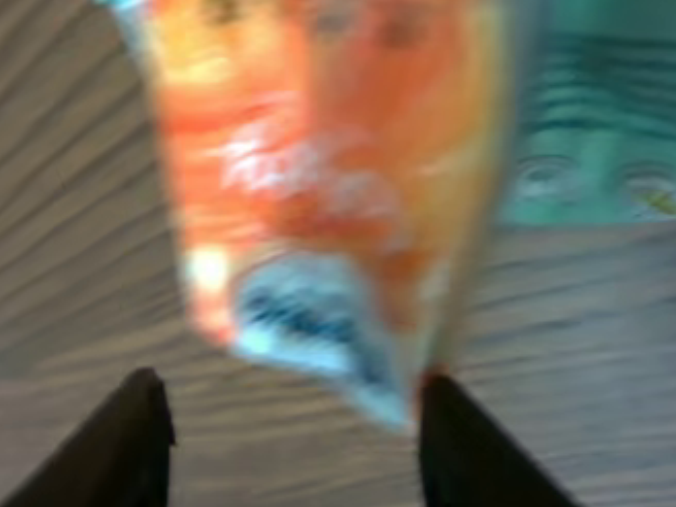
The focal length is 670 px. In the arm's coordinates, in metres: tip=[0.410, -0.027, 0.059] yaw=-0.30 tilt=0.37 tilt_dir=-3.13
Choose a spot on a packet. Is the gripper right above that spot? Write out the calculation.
Packet: pixel (332, 13)
Where the gripper would land: (336, 350)
Gap right in the picture ≈ -0.003 m
Gap up in the picture ≈ 0.053 m
Picture right, in the arm's axes = (cos(yaw), sin(yaw)) = (cos(-0.30), sin(-0.30)) = (0.955, -0.296)
Picture up, in the arm's axes = (-sin(yaw), cos(yaw)) = (0.296, 0.955)
Move = gap right × picture right + gap up × picture up = -0.003 × (0.955, -0.296) + 0.053 × (0.296, 0.955) = (0.013, 0.052) m
Target = tip + move = (0.410, -0.027) + (0.013, 0.052) = (0.423, 0.025) m
Distance to move = √(0.013² + 0.052²) = 0.054 m
Lined up (within 0.02 m)? 0.054 ≥ 0.02, so no
